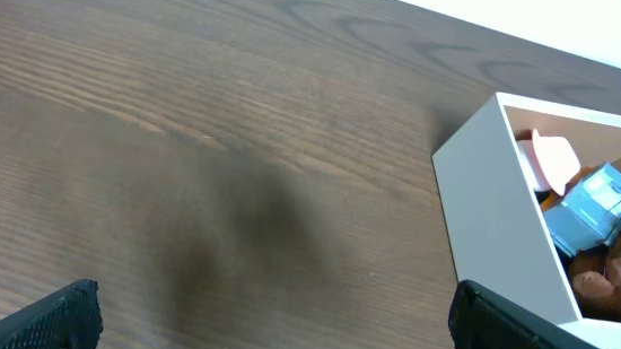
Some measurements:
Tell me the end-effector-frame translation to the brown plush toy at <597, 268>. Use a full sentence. Move the gripper 10.6 inches to the right, 5.2 inches down and 6.5 inches forward.
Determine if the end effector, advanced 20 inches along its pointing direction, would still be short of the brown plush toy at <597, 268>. no
